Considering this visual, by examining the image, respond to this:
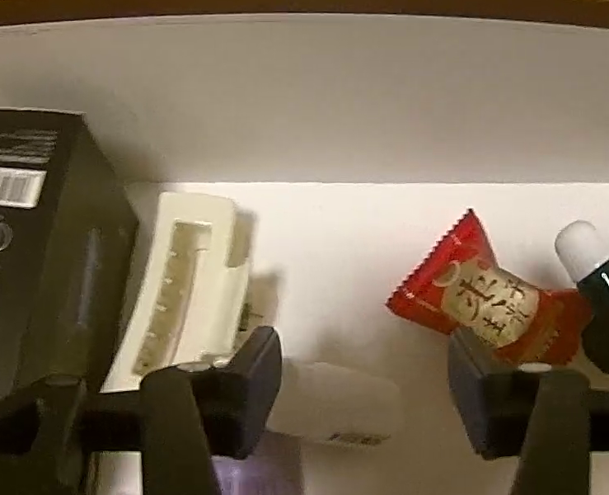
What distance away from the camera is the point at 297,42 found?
180 mm

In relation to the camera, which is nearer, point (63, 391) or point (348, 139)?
point (63, 391)

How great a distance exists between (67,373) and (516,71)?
0.584ft

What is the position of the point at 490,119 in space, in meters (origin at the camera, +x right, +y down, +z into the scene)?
(0.068, -0.047, 0.215)

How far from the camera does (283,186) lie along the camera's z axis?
0.861 feet

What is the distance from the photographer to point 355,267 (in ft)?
0.818

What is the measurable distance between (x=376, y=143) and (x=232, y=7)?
3.43 inches

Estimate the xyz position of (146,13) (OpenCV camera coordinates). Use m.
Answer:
(-0.048, -0.068, 0.168)

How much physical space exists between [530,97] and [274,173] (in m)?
0.108

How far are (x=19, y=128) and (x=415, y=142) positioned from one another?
145mm

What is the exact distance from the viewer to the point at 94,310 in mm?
207

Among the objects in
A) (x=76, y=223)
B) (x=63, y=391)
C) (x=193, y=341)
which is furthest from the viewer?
(x=193, y=341)

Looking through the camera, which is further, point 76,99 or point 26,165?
point 76,99

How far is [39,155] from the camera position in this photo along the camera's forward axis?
180 millimetres

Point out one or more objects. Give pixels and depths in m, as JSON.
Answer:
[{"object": "white plastic holder", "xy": [191, 286], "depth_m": 0.222}, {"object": "red candy wrapper", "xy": [480, 303], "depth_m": 0.220}, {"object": "black carton", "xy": [10, 261], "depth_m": 0.167}]

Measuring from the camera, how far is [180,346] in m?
0.213

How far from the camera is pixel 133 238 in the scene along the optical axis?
24.8cm

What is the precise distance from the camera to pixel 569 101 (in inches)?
7.95
